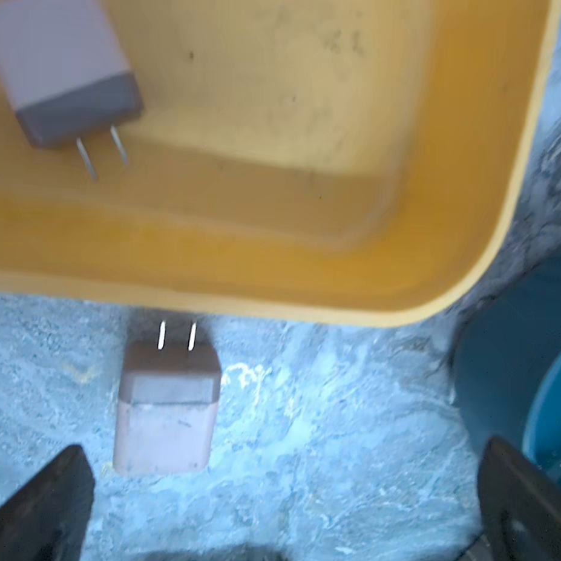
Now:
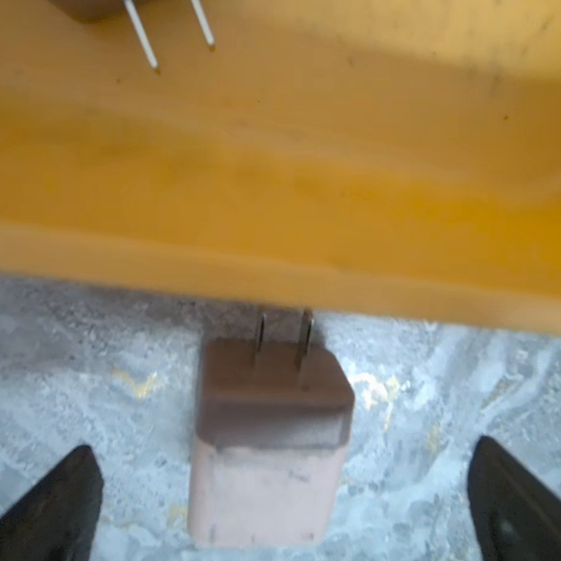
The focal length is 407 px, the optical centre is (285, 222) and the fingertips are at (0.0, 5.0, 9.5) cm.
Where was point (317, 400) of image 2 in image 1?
[196, 373]
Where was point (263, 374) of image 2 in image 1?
[163, 360]
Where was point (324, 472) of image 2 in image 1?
[201, 420]
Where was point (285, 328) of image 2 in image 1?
[182, 333]
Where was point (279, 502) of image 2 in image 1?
[173, 441]
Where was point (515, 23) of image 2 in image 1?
[320, 143]
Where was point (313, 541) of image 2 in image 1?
[198, 471]
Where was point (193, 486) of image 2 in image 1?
[117, 436]
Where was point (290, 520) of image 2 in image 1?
[181, 454]
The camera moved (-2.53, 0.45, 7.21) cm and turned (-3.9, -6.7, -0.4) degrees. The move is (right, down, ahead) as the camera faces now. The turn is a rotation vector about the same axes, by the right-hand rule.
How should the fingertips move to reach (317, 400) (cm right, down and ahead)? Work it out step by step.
In image 1: (196, 373)
Lens distortion: small
With the camera's turn undone = (196, 373) rotated by (3.9, 6.7, 0.4) degrees = (245, 339)
Disparity in x = 245 - 317 = -72 px
Pixels from centre = 245 - 285 = -40 px
Depth = (focal length * move right - pixels from centre * move ahead) / disparity = (407 * (-2.53) - (-40) * 7.21) / (-72) = (-1029.71 - (-288.4)) / (-72) = -741.31 / (-72) = 10.3 cm
Right of the camera ~ 0.8 cm
Down from the camera ~ 4.2 cm
Offset = (right, down, depth) - fingertips = (0.8, 4.2, 10.3) - (0.0, 5.0, 9.5) = (0.8, -0.8, 0.8) cm
Between the fingers? maybe
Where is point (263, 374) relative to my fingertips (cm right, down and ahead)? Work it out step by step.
In image 1: (163, 360)
Lens distortion: small
With the camera's turn undone = (163, 360) rotated by (3.9, 6.7, 0.4) degrees = (214, 326)
Disparity in x = 214 - 263 = -49 px
Pixels from centre = 214 - 285 = -71 px
Depth = (focal length * move right - pixels from centre * move ahead) / disparity = (407 * (-2.53) - (-71) * 7.21) / (-49) = (-1029.71 - (-511.91)) / (-49) = -517.8 / (-49) = 10.6 cm
Right of the camera ~ -0.6 cm
Down from the camera ~ 3.7 cm
Offset = (right, down, depth) - fingertips = (-0.6, 3.7, 10.6) - (0.0, 5.0, 9.5) = (-0.6, -1.3, 1.1) cm
Between the fingers? no
